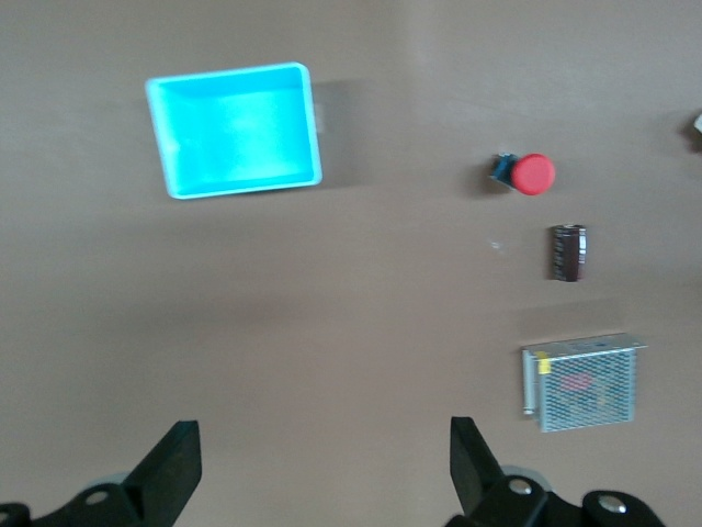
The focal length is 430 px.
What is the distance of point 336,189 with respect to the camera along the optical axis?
18.61 inches

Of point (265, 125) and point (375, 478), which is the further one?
point (375, 478)

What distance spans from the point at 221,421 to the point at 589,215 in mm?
513

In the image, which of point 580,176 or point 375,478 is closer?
point 580,176

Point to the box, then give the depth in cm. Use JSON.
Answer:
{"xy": [234, 129], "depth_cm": 45.6}

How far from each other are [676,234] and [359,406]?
42.7cm

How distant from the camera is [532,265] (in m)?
0.495

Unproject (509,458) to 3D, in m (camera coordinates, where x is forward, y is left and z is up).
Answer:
(0.560, -0.206, -0.252)

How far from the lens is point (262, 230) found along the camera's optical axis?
48.4 cm

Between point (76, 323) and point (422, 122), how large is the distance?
0.471m

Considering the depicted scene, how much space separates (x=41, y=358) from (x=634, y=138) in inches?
29.20

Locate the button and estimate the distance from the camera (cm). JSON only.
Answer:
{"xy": [531, 175], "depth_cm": 39.5}

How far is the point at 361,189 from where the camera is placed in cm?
47.3

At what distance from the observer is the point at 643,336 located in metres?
0.516

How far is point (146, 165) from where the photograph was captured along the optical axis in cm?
46.6

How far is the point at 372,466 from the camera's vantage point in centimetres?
56.2

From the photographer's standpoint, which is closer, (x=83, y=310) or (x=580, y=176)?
(x=580, y=176)

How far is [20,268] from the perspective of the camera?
1.623ft

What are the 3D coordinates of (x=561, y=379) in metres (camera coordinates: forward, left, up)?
(0.491, -0.240, -0.129)
